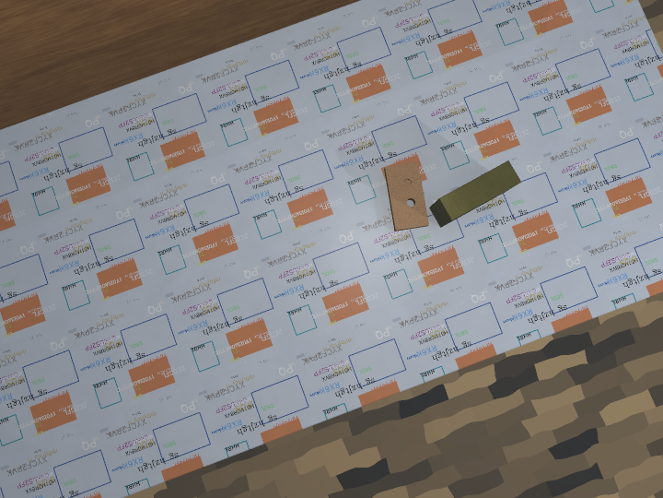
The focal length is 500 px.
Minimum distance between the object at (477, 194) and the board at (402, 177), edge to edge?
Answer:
0.9 cm
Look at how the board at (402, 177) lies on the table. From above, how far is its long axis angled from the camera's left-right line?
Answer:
81 deg
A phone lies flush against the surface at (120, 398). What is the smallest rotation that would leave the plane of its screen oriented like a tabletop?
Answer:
0 deg
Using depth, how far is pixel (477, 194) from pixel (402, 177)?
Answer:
14.0 cm
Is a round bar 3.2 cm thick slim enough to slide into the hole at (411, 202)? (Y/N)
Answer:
N
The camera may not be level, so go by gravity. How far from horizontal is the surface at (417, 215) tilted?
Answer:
0 deg
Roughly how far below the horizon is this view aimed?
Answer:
85 deg
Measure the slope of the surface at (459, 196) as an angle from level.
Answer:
0 deg
